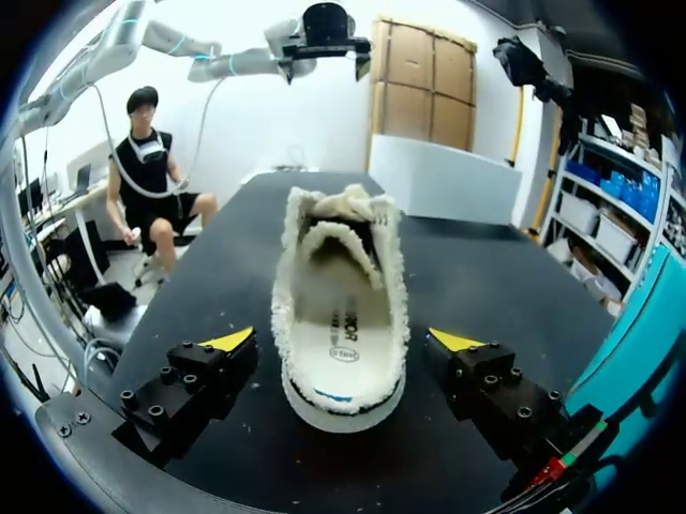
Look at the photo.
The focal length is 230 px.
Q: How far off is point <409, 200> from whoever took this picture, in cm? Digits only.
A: 40.3
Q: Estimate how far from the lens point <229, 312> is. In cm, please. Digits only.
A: 18.2
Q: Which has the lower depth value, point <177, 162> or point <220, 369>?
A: point <220, 369>
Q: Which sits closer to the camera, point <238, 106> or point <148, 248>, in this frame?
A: point <148, 248>
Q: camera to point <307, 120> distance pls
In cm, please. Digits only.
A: 131.3
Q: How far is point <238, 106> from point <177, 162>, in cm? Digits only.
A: 64.8
